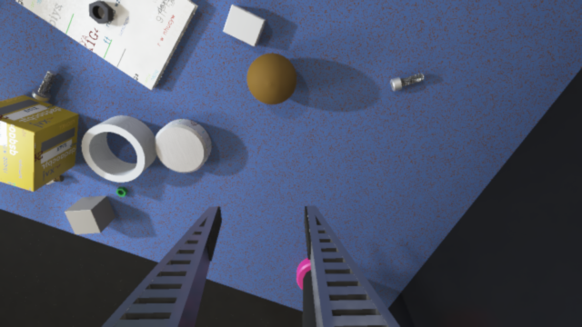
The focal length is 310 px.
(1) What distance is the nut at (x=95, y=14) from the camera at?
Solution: 43.2 cm
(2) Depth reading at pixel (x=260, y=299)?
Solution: 157.5 cm
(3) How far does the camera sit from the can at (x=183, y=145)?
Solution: 49.6 cm
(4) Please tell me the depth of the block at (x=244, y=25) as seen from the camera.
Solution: 42.9 cm
